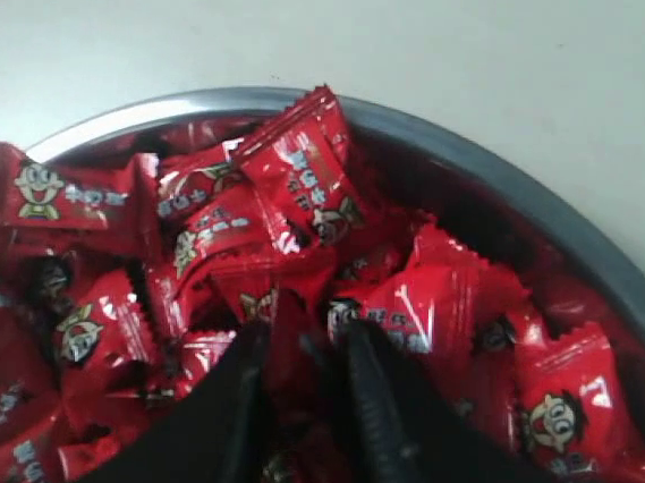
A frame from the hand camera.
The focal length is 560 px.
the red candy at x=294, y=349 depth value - 11.1 centimeters.
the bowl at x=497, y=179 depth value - 12.5 centimeters.
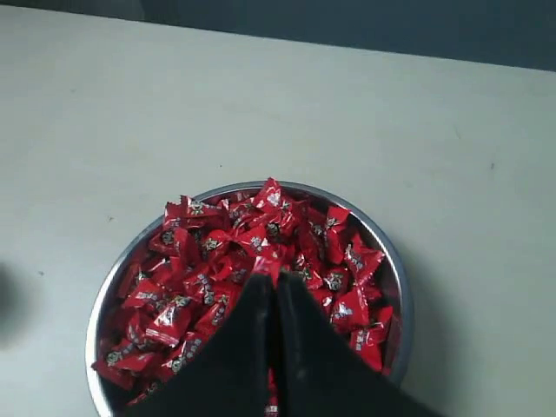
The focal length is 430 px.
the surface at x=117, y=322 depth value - 32.5 centimeters.
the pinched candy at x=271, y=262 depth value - 33.2 centimeters.
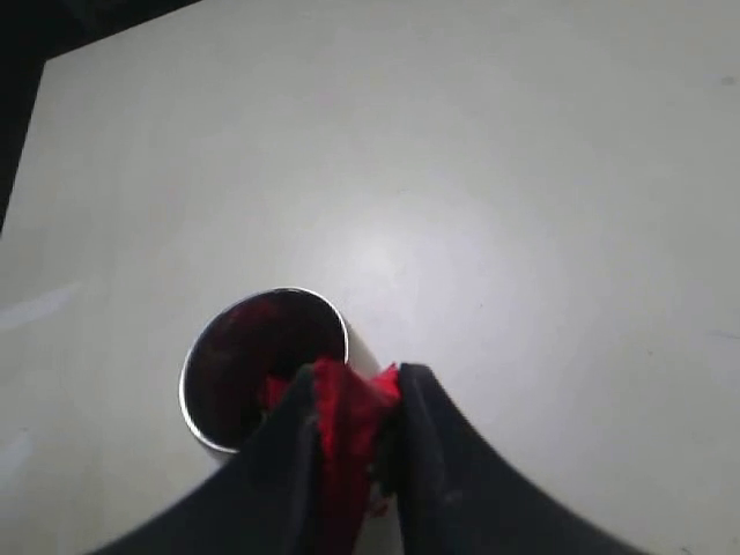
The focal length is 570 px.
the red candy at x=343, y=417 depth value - 9.3 centimeters.
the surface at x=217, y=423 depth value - 21.8 centimeters.
